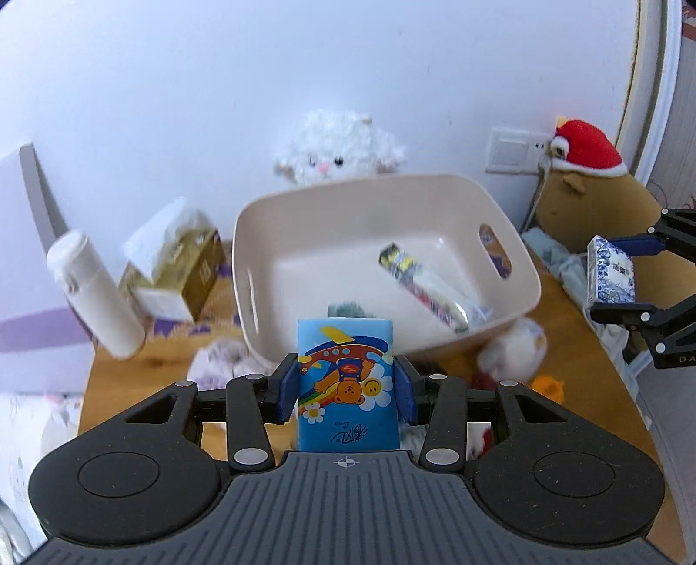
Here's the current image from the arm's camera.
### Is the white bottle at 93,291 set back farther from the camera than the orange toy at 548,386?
Yes.

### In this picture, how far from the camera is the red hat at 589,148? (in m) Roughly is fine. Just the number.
0.39

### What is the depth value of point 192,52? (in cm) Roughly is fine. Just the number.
30

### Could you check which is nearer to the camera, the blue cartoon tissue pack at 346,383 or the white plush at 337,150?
blue cartoon tissue pack

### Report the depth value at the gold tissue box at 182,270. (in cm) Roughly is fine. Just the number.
39

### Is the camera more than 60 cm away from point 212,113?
No.

